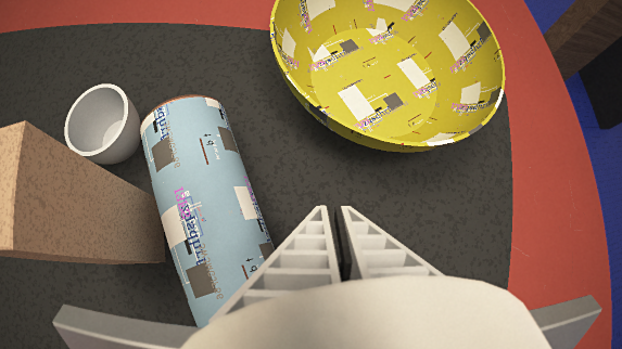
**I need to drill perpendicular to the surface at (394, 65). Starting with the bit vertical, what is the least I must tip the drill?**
0 degrees.

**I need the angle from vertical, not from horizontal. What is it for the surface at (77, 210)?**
0 degrees.

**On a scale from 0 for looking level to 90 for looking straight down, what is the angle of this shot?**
74 degrees.

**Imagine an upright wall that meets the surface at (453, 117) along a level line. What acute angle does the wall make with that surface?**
31 degrees.

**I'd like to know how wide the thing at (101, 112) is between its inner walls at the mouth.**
0.044 m.

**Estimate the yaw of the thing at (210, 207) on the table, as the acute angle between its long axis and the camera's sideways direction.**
68 degrees.

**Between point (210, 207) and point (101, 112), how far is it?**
0.125 m.

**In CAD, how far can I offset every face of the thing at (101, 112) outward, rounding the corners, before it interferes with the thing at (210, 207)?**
0.009 m.

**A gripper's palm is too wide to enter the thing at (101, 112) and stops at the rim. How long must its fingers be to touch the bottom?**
0.036 m.

